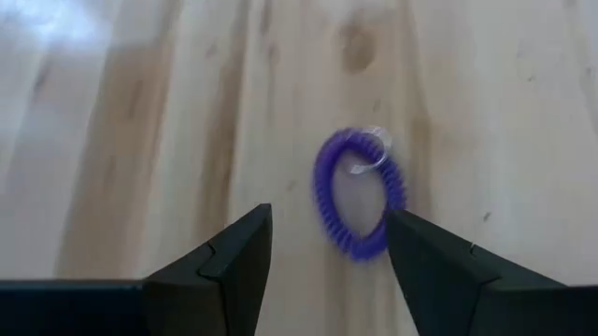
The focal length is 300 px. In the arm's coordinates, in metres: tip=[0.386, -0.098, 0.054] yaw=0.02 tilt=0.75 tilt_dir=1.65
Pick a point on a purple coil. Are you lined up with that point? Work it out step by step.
Purple coil: at (349, 139)
Spot straight below the gripper: (327, 239)
Gap right in the picture ≈ 0.012 m
Gap up in the picture ≈ 0.048 m
Picture right, in the arm's axes = (cos(yaw), sin(yaw)) = (cos(0.02), sin(0.02)) = (1.000, 0.020)
Picture up, in the arm's axes = (-sin(yaw), cos(yaw)) = (-0.020, 1.000)
Move = gap right × picture right + gap up × picture up = 0.012 × (1.000, 0.020) + 0.048 × (-0.020, 1.000) = (0.011, 0.048) m
New position = tip + move = (0.386, -0.098) + (0.011, 0.048) = (0.397, -0.050) m
Length of the move = √(0.011² + 0.048²) = 0.049 m
Lined up (within 0.02 m)? 0.049 ≥ 0.02, so no
